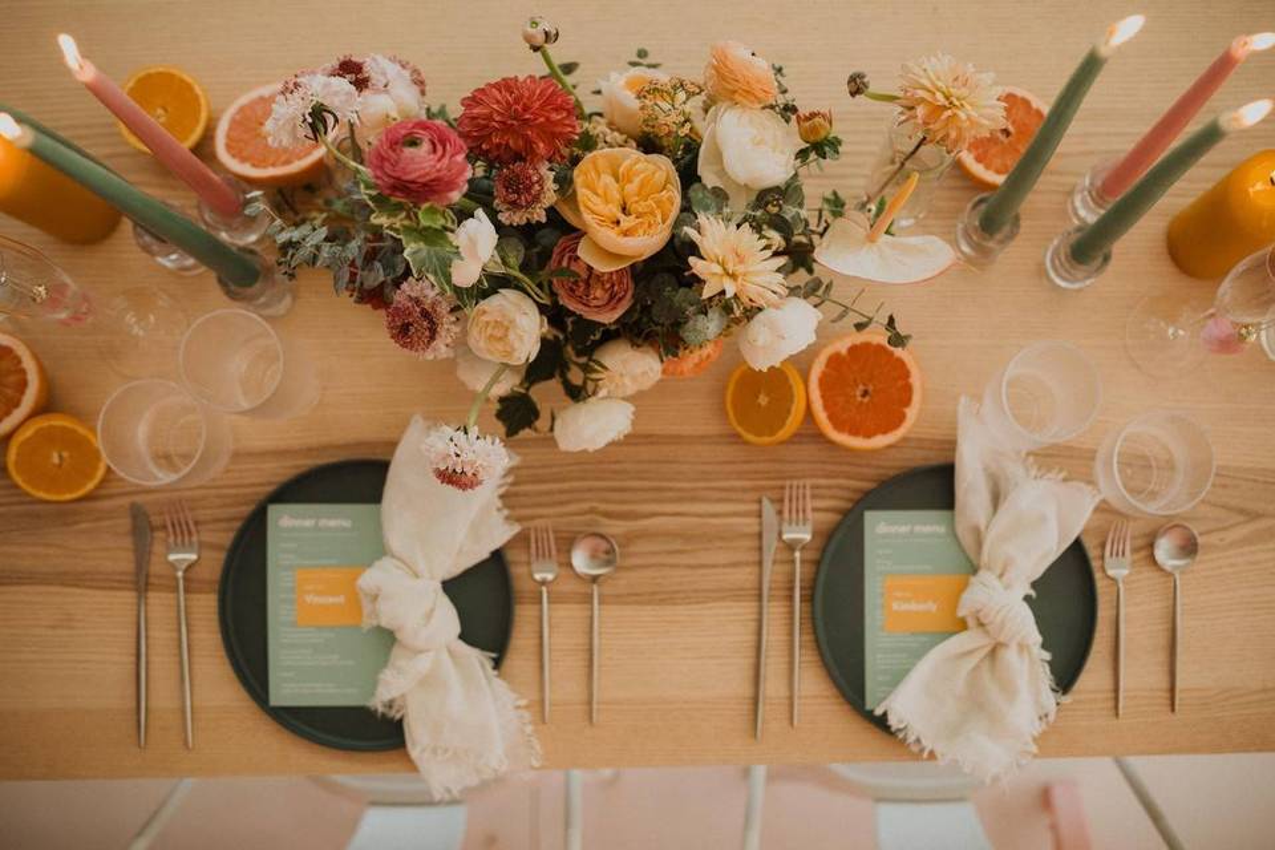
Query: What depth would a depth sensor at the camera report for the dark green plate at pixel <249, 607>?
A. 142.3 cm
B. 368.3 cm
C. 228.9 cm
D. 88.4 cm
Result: D
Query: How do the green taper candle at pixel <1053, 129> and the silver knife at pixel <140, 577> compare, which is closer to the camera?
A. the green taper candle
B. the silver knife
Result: A
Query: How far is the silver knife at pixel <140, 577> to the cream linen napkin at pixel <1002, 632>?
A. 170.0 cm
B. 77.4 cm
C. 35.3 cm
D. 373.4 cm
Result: B
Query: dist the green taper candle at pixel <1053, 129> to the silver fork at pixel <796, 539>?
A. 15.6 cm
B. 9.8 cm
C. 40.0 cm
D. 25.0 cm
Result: C
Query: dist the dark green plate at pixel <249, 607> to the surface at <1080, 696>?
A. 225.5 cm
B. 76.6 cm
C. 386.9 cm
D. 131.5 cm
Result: B
